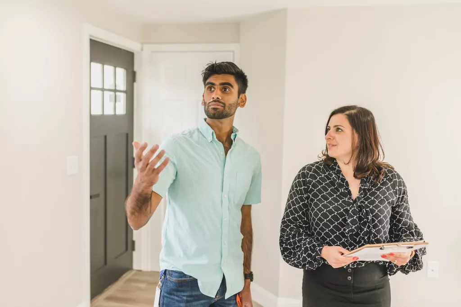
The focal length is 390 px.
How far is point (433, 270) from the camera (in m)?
2.766
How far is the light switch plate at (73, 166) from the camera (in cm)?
254.9
